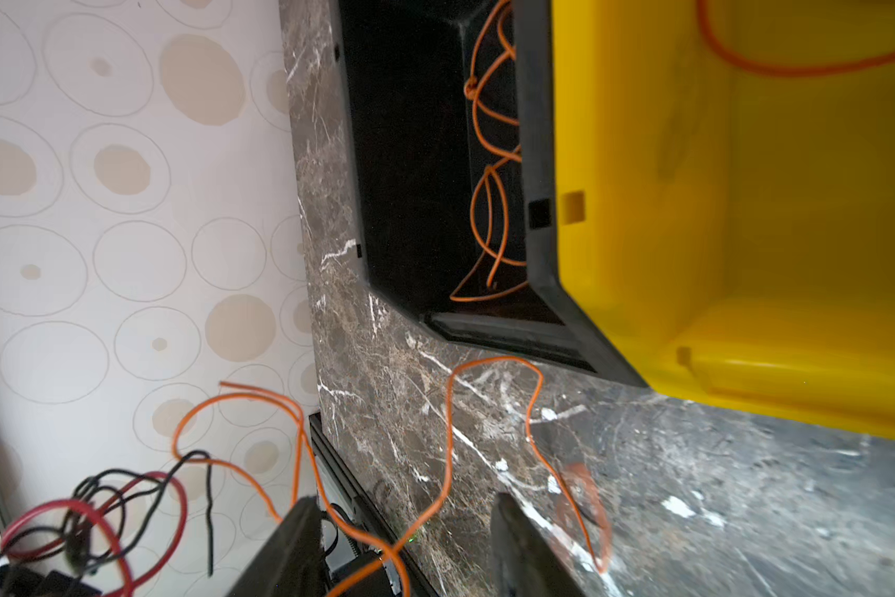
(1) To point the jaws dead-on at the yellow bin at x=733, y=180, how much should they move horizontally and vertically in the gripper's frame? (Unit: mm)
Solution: 107 mm right / 72 mm up
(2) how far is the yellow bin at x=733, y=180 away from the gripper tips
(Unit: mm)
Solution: 140 mm
